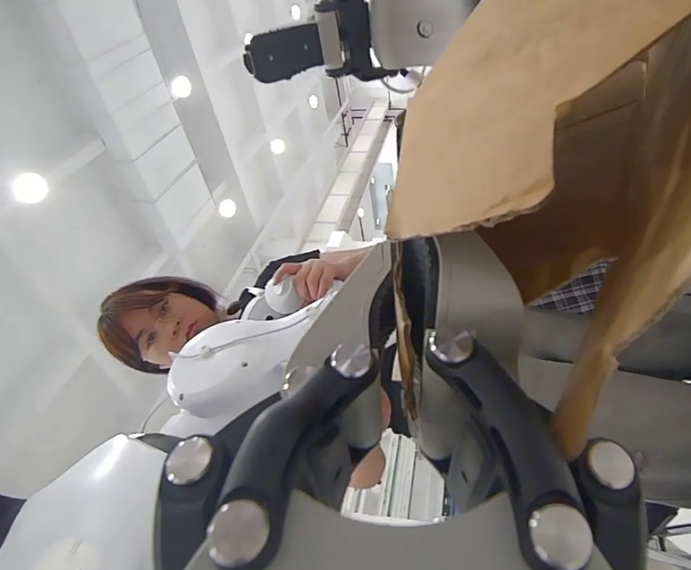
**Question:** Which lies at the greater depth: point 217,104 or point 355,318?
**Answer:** Point 217,104

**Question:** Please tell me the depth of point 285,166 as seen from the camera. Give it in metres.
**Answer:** About 6.03 metres

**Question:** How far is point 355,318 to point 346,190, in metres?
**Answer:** About 6.32 metres

